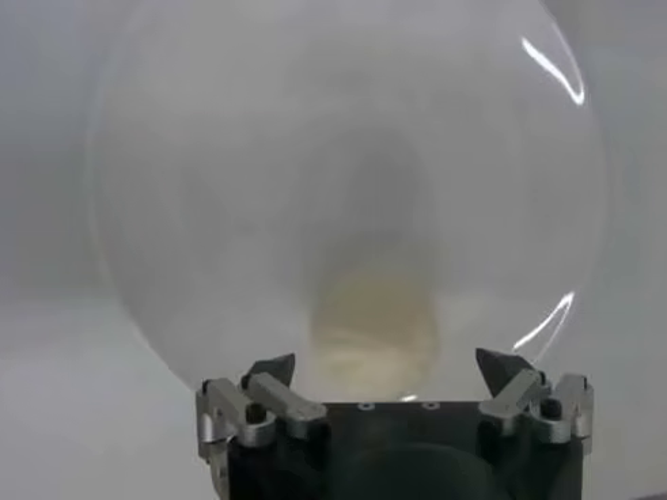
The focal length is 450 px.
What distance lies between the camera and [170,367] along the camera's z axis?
260 millimetres

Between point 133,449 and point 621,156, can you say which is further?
point 621,156

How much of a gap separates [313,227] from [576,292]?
0.644 ft

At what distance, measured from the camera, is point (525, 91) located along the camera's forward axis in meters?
0.287

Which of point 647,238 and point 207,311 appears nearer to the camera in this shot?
point 207,311

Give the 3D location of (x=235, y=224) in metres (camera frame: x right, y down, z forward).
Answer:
(-0.057, -0.015, 0.270)

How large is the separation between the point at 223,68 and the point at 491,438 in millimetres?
233

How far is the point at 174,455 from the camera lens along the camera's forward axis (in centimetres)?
27.5

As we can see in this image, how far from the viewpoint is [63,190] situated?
0.851ft

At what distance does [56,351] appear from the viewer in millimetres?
263

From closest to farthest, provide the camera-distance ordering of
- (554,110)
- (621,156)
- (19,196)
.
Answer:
1. (19,196)
2. (554,110)
3. (621,156)

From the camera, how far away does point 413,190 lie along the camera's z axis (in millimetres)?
288

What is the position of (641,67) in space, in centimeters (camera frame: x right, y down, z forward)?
(22.8, -13.5, 31.4)

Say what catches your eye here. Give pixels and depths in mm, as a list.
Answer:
- bun (371, 319): 287 mm

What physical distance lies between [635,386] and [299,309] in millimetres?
270

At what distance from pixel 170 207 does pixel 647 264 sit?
34.1 centimetres

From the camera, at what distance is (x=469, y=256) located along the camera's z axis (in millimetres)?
297

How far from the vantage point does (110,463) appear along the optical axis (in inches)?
10.61
